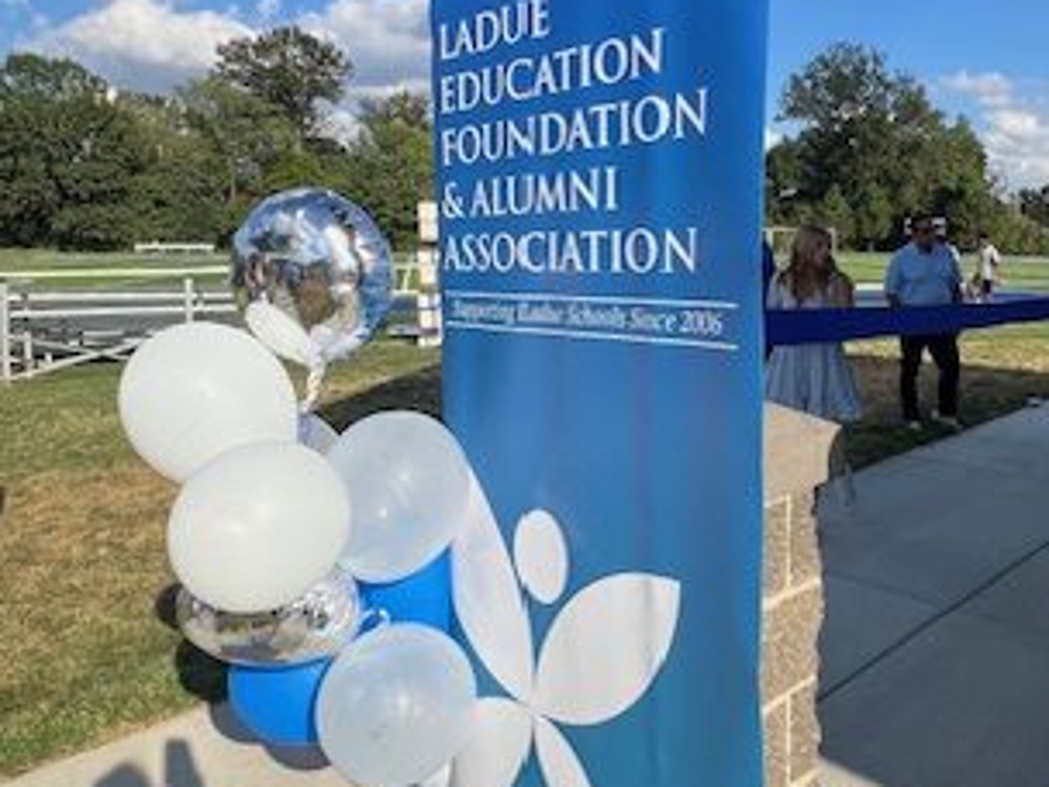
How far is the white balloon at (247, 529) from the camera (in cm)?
170.4
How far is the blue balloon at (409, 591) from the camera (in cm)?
203.9
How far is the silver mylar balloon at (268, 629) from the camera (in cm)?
190.8
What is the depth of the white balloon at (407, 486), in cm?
195.0
